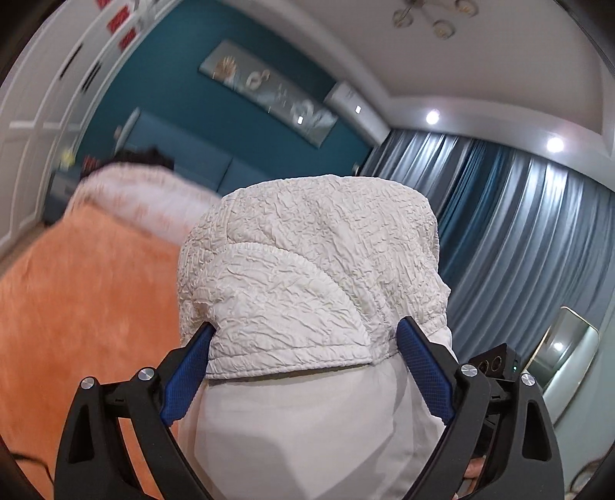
**Where along the depth axis is the spot at pixel 235,71, counting from the camera, in metres? Roughly is fine.**
Around 1.5 m.

**Where along the depth axis is the spot at pixel 378,164, counting from the camera, in metres? Roughly is fine.**
Around 2.4 m.

**Where along the depth axis is the spot at pixel 437,122, counting from the camera, in metres? Roughly is fine.**
Around 1.8 m.

**Where along the depth axis is the spot at pixel 396,154, counting from the camera, in metres? Roughly is fine.**
Around 2.3 m.

